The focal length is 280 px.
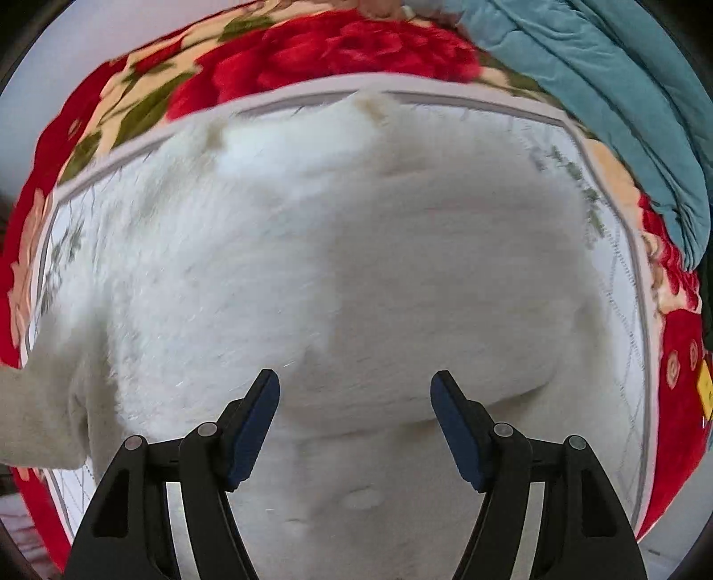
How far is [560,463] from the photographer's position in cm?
4.9

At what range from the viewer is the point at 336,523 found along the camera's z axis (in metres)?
0.091

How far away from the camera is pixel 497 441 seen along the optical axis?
0.060 metres

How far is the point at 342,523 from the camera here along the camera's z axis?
0.091 metres

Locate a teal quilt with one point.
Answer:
[602, 89]

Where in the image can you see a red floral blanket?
(312, 48)

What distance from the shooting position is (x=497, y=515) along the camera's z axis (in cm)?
3.7

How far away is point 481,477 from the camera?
2.09 inches

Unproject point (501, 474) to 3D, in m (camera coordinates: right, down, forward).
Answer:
(0.035, 0.042, 0.049)

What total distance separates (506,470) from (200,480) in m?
0.073

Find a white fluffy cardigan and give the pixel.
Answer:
(357, 267)

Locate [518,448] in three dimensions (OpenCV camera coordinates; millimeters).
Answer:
(44, 39, 55)

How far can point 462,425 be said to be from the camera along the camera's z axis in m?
0.071

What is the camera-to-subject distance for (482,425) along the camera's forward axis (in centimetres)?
6.8
